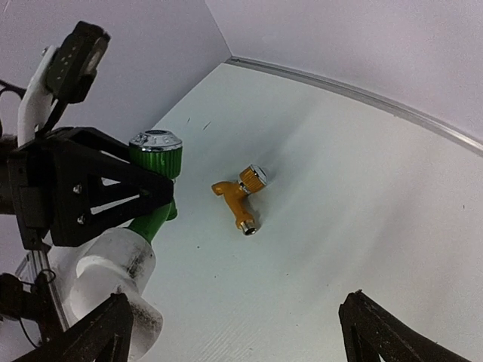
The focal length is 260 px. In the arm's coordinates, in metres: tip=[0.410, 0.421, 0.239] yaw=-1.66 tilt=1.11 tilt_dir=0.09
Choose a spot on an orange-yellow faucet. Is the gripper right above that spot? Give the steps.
Orange-yellow faucet: pixel (252, 180)
Spot straight below the gripper: (304, 328)
Offset right in the picture ≈ -0.047 m
Offset up in the picture ≈ 0.209 m
Picture right, in the arm's axes = (cos(yaw), sin(yaw)) = (cos(-1.66), sin(-1.66)) = (-0.089, -0.996)
Picture up, in the arm's axes = (-sin(yaw), cos(yaw)) = (0.996, -0.089)
Move = offset right × picture right + offset up × picture up = -0.047 × (-0.089, -0.996) + 0.209 × (0.996, -0.089) = (0.212, 0.028) m
Goal = tip + move = (0.410, 0.421) + (0.212, 0.028) = (0.622, 0.449) m
Distance to move = √(0.212² + 0.028²) = 0.214 m
Lined up (within 0.02 m)? 0.214 ≥ 0.02, so no
